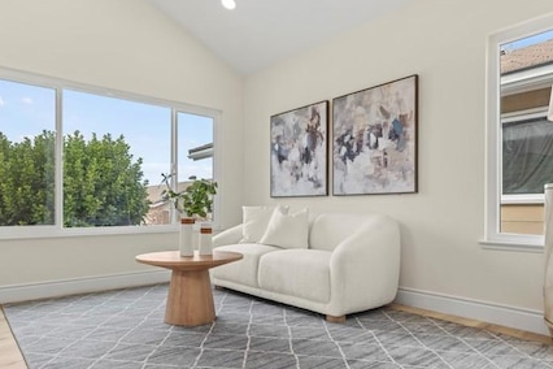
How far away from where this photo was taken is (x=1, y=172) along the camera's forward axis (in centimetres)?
346

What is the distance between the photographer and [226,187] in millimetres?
5064

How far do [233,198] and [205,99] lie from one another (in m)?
1.28

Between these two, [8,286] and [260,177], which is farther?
[260,177]

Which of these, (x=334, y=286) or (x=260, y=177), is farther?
(x=260, y=177)

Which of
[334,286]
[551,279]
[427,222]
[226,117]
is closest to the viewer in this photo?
[551,279]

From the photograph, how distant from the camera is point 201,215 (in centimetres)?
277

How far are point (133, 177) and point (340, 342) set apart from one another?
2.94m

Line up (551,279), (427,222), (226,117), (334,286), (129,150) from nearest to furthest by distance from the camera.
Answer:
(551,279)
(334,286)
(427,222)
(129,150)
(226,117)

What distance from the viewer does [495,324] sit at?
9.33 ft

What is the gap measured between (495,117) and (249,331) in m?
2.35

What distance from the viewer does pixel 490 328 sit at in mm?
2753

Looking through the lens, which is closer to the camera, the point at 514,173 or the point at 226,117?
the point at 514,173

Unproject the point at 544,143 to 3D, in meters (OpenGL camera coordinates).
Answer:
(1.86, 0.28, -2.87)

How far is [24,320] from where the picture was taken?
2787 millimetres

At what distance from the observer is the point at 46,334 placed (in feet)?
8.09

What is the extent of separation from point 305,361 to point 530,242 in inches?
70.8

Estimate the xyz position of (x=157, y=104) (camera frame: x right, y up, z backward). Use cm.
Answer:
(-138, 91, -456)

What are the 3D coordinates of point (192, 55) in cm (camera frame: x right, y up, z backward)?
(-102, 154, -482)

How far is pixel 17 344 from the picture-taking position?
229 cm

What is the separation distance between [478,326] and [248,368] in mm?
1747

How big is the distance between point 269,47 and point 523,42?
2.52 metres

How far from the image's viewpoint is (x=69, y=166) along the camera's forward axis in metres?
3.87
